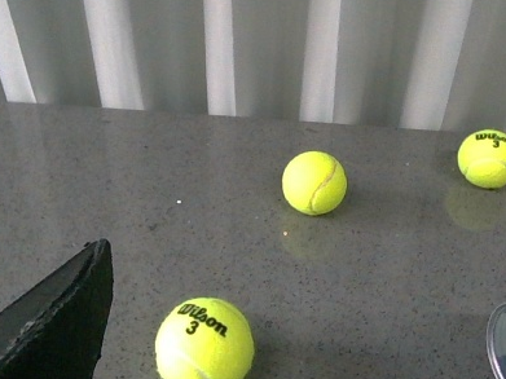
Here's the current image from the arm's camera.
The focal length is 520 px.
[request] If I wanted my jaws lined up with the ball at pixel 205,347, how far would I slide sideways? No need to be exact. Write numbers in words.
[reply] Five centimetres left.
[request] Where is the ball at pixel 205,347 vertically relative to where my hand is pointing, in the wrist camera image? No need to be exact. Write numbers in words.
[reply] Twenty-one centimetres down.
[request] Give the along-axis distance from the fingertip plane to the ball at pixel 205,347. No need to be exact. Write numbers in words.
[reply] Fifteen centimetres.
